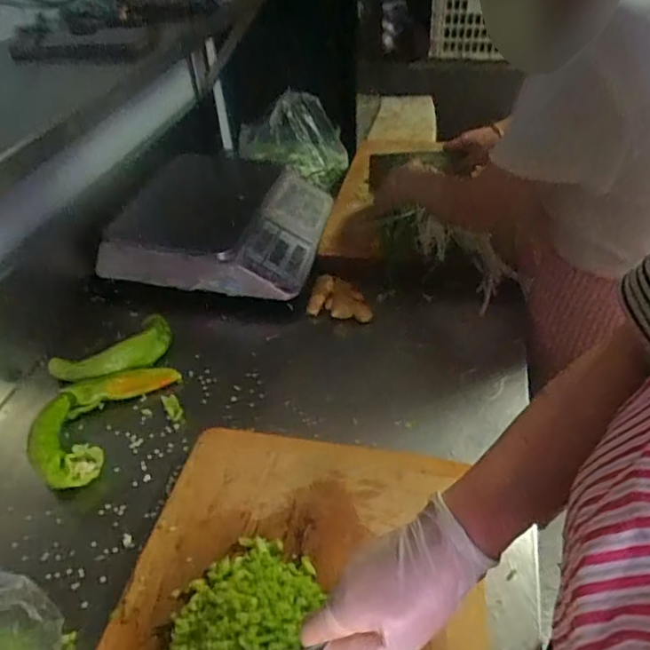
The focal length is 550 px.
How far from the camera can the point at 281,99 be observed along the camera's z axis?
1053 mm

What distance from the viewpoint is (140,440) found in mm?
718

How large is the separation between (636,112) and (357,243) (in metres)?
0.46

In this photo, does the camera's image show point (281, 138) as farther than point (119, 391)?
Yes

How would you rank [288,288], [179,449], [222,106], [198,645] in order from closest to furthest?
[198,645] < [179,449] < [288,288] < [222,106]

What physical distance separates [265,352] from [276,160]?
0.51m

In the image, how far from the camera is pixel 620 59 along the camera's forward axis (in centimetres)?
60.5

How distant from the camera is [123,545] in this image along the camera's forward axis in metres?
0.61

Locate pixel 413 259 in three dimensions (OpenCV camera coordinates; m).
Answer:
(0.147, -0.108, 0.909)

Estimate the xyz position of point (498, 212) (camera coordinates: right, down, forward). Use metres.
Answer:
(0.269, -0.174, 0.848)

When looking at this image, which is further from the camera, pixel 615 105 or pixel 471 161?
pixel 471 161

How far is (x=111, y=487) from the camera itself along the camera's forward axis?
2.206 feet

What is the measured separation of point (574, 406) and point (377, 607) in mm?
195

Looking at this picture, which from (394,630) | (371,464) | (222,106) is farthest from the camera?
(222,106)

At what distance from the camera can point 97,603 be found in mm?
563

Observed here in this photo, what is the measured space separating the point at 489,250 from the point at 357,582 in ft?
2.08

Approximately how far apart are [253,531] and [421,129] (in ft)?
4.43

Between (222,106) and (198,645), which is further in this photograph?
(222,106)

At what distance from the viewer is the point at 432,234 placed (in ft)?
2.94

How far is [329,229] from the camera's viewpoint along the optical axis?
3.202ft

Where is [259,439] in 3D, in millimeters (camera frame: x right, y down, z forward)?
(-78, 137, 657)

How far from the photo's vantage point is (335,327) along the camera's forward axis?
878 mm

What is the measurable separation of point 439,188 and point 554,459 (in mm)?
747
